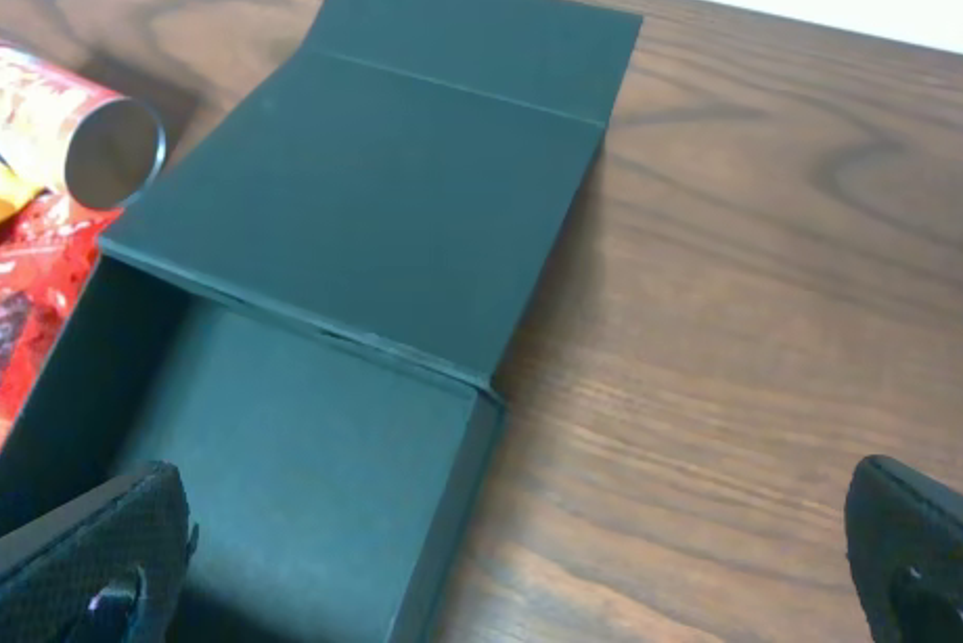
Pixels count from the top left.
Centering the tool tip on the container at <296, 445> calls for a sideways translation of 4.4 in left.
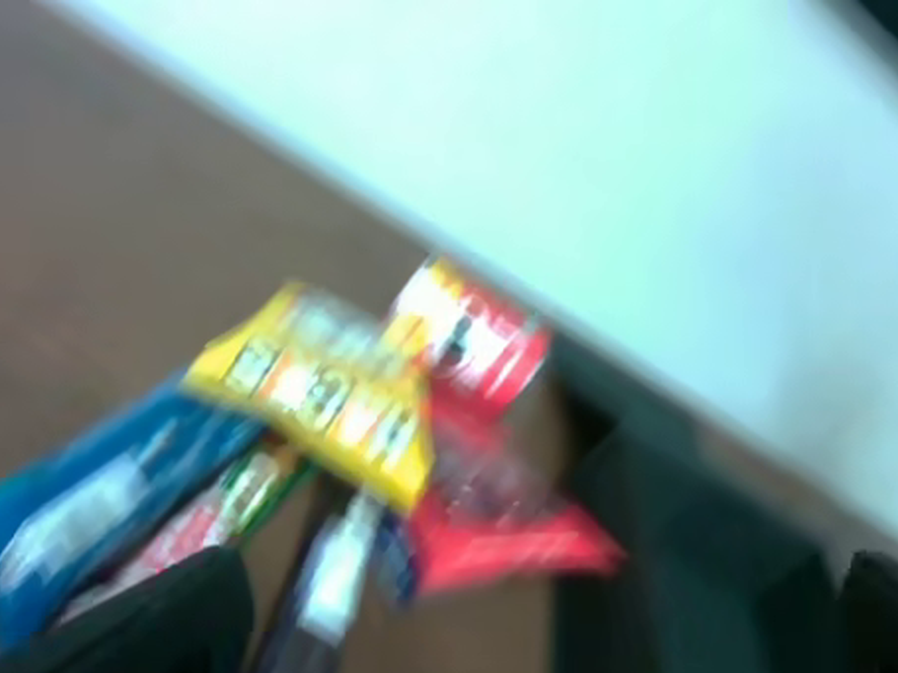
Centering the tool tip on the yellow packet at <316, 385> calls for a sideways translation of 4.2 in left.
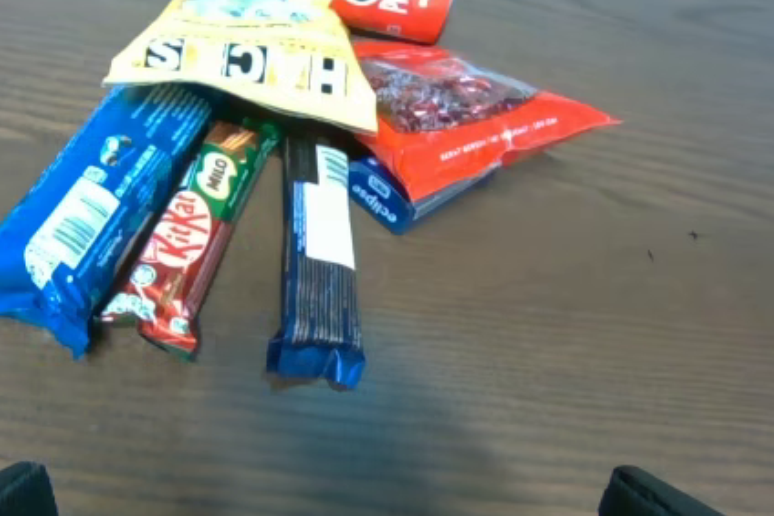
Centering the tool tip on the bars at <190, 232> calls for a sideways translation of 2.1 in left.
